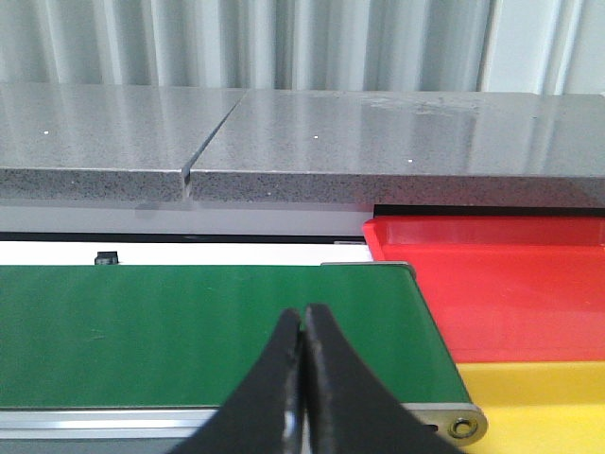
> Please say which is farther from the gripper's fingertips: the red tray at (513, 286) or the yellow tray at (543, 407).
The red tray
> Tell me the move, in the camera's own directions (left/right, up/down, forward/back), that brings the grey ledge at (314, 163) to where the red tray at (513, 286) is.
20.4 centimeters to the right, 13.4 centimeters down, 5.9 centimeters back
